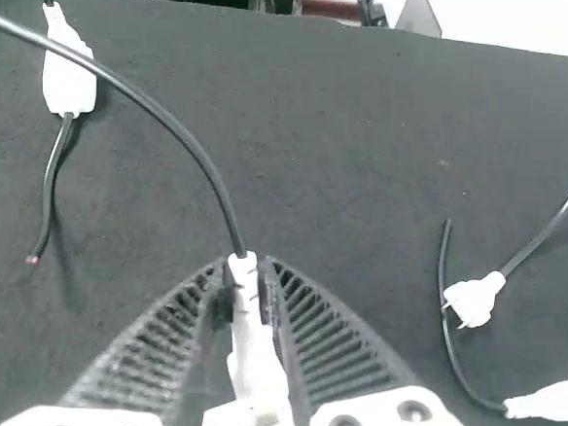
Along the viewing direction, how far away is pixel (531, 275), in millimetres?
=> 265 mm
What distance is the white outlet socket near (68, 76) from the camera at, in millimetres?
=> 278 mm
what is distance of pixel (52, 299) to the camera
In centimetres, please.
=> 22 cm
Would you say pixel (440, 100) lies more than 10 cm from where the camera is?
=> yes
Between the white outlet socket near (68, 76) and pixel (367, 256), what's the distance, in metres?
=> 0.22 m
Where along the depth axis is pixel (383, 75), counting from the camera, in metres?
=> 0.35 m
